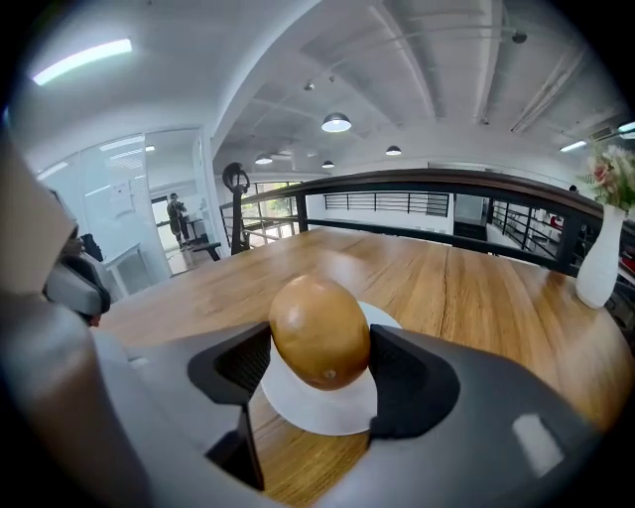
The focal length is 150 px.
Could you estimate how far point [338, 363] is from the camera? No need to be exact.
0.06 metres
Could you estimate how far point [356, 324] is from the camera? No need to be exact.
0.07 metres
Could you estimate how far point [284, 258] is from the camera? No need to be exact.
0.39 metres
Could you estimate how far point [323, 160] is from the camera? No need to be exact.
5.59 metres
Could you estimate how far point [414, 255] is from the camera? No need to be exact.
0.33 metres
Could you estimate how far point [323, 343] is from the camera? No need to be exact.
0.07 metres
